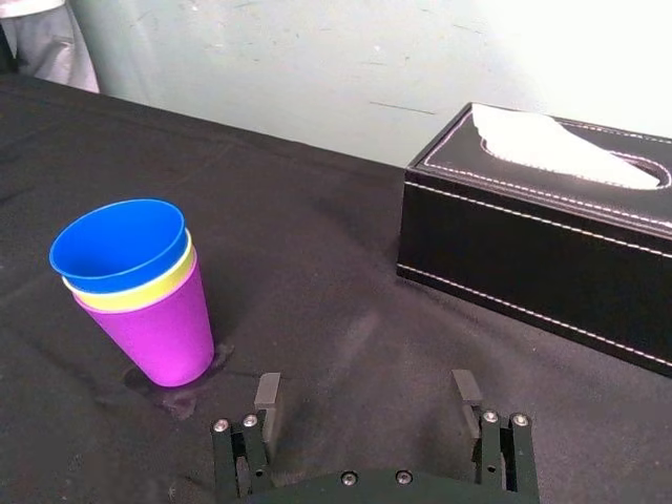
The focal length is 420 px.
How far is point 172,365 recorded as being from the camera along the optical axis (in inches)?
9.47

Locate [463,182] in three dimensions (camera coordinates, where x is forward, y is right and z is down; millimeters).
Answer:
(249, 74, -46)

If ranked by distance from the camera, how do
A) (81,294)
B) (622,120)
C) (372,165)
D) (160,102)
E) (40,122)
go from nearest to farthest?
(81,294) < (372,165) < (622,120) < (40,122) < (160,102)

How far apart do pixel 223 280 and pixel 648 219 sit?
0.922 ft

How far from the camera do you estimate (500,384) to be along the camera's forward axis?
25.2 centimetres

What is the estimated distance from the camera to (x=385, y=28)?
624 mm

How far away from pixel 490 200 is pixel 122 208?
0.688 feet

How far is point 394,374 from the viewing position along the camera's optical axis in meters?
0.260

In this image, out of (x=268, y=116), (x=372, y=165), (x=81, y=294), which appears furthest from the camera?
(x=268, y=116)

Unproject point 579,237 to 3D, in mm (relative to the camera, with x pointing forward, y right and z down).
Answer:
(229, 133, -12)

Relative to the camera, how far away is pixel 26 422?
0.797 ft

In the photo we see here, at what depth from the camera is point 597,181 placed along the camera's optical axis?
247mm

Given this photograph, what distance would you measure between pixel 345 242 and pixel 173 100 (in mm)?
823

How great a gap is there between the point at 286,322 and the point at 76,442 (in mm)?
140

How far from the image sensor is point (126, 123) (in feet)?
1.841

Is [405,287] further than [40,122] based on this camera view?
No

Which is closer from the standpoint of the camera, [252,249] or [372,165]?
[252,249]

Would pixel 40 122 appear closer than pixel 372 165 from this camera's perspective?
No

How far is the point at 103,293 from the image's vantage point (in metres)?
0.190

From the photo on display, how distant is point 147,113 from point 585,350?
599mm

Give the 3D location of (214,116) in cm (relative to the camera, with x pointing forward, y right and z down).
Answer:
(93.7, -28.6, -32.5)

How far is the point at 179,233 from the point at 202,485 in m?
0.132

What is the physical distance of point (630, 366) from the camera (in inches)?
10.13
